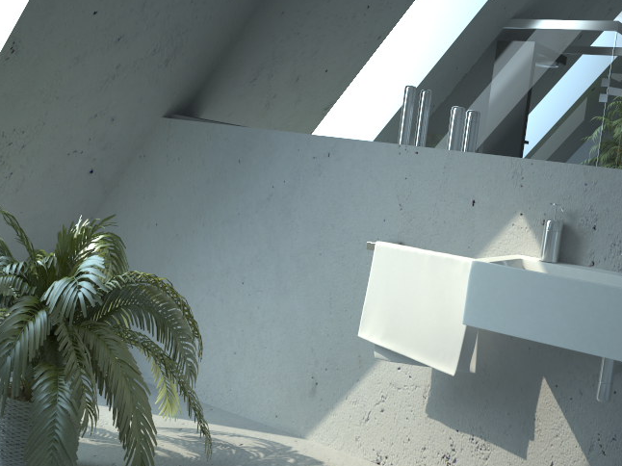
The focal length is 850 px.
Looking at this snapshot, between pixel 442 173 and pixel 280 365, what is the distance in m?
1.07

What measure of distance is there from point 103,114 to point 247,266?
0.89 m

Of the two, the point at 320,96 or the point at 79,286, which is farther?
the point at 320,96

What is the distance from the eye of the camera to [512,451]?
9.75ft

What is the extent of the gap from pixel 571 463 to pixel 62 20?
2.38m

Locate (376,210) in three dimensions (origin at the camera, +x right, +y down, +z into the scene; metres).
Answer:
(0.25, -0.09, 3.27)

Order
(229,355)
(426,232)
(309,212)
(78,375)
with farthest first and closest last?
1. (229,355)
2. (309,212)
3. (426,232)
4. (78,375)

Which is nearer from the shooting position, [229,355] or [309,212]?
[309,212]

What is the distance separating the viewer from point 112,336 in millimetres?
2650

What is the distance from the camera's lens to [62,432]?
2320 mm

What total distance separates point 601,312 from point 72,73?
218cm

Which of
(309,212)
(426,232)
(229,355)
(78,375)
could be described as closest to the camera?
(78,375)

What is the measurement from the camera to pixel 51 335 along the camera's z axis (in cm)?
274

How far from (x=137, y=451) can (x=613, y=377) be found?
1462mm

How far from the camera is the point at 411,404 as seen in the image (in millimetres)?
3199

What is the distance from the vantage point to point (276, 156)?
3544mm

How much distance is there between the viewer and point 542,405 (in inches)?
114

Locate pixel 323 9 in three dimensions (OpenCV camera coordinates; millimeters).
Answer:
(55, -932, 3539)

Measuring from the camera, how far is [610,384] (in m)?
2.60

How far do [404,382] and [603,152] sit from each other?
1.11 m

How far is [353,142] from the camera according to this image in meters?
3.32

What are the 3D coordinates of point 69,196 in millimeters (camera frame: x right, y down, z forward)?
(-1105, -166, 3950)

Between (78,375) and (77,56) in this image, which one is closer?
(78,375)
